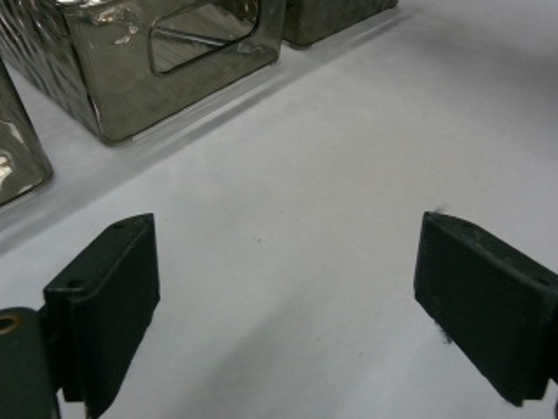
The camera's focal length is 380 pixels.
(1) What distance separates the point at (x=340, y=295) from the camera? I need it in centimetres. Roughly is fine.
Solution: 17
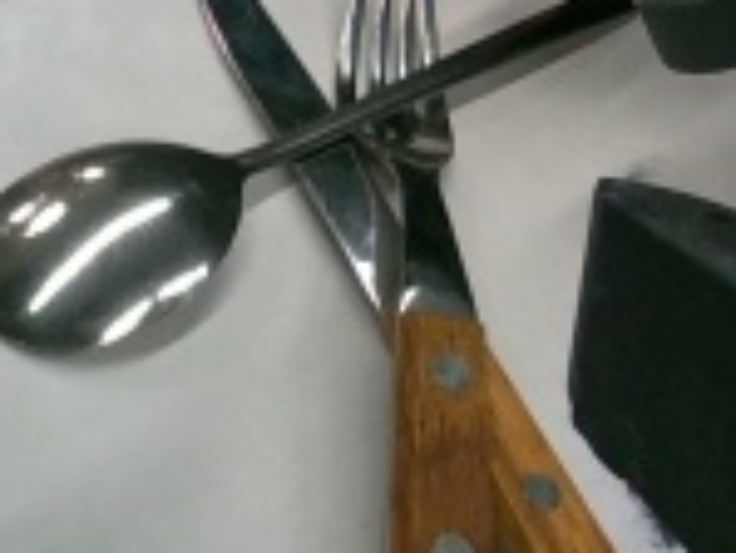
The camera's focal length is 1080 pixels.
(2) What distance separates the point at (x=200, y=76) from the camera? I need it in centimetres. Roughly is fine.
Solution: 22
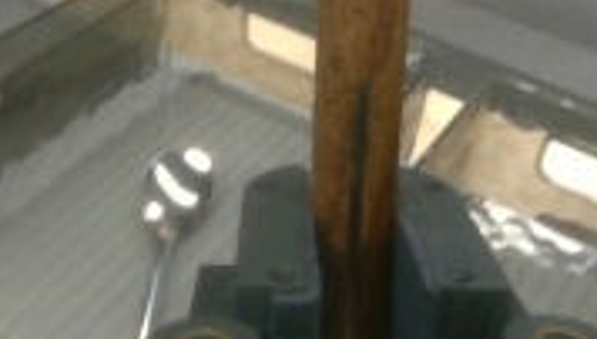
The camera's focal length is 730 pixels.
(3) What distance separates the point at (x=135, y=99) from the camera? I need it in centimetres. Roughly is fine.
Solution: 43
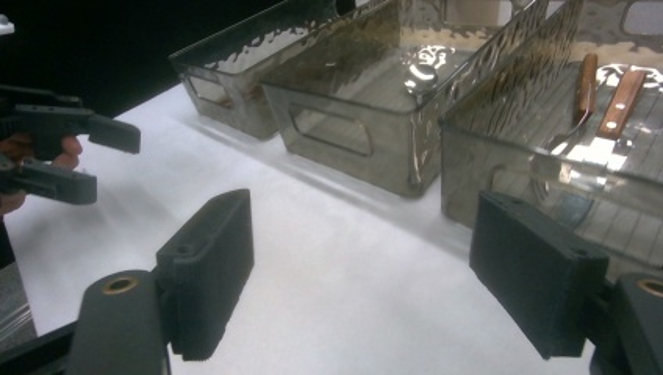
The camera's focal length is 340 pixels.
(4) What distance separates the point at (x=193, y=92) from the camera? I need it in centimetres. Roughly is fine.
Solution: 41
